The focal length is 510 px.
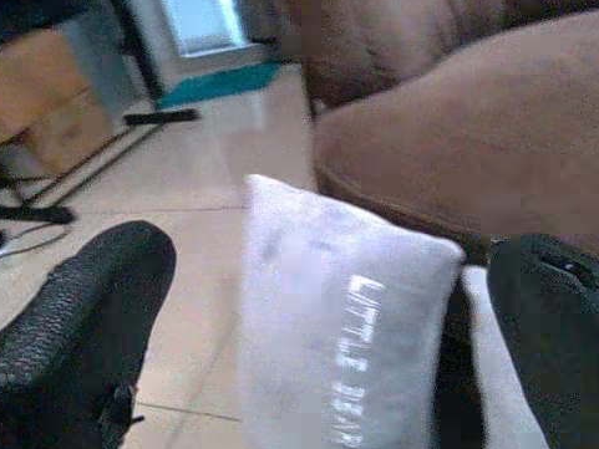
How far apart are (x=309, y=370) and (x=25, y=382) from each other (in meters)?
0.389

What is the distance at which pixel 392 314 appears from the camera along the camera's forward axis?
0.386 meters

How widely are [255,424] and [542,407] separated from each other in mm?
457

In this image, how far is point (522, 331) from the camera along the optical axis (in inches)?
3.51

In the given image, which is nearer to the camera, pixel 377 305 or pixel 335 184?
pixel 377 305

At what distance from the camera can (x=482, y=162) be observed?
425mm

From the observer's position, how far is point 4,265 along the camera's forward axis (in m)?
1.297

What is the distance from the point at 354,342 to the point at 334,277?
53 millimetres

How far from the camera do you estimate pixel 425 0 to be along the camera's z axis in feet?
2.121

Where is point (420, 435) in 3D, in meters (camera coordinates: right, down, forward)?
(0.102, 0.178, 0.431)

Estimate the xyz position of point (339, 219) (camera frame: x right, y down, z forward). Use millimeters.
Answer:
(35, -4, 441)

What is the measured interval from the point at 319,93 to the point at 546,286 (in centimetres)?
59.5

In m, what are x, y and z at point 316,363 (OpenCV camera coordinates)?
(0.015, 0.116, 0.424)

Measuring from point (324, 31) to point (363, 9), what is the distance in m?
0.051

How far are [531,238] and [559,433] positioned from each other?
0.033 m

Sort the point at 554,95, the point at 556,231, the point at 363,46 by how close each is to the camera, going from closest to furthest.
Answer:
the point at 556,231, the point at 554,95, the point at 363,46

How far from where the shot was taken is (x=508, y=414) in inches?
13.99

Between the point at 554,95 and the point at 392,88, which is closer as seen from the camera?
the point at 554,95

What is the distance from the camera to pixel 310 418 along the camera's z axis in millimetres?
441

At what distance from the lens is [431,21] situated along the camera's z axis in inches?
25.97

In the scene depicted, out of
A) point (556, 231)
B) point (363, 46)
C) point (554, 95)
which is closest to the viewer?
point (556, 231)

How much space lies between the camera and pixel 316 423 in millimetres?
438

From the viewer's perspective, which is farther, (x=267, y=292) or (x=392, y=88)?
(x=392, y=88)
